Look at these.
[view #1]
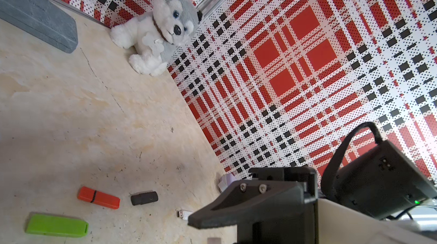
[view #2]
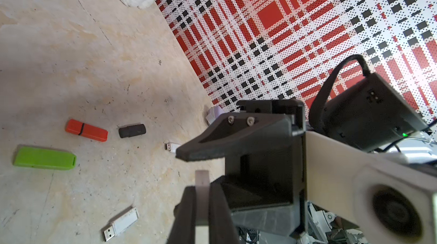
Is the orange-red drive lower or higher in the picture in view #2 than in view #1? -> higher
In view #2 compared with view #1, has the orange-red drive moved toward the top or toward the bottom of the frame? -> toward the top
